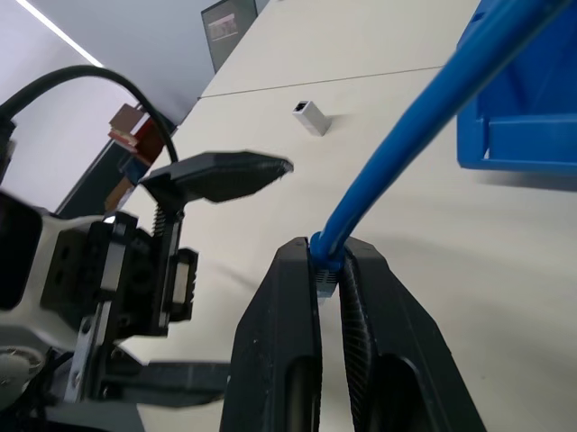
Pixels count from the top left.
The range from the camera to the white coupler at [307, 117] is 13 in.
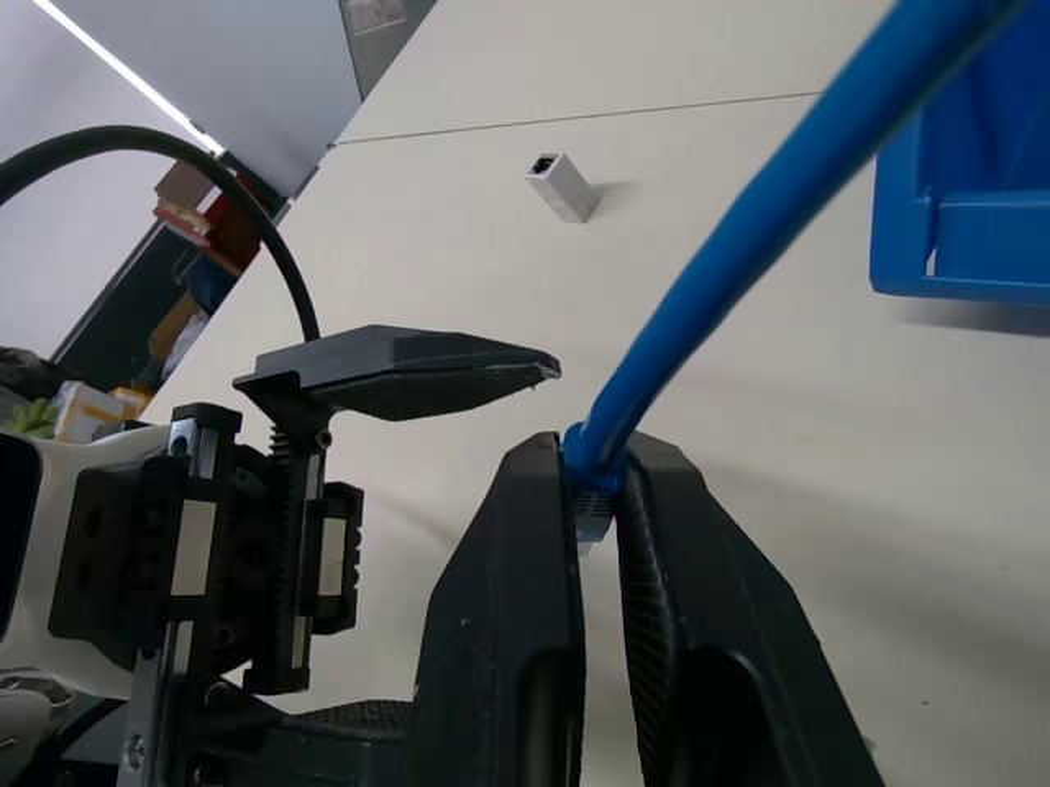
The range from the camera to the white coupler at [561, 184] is 12 in.
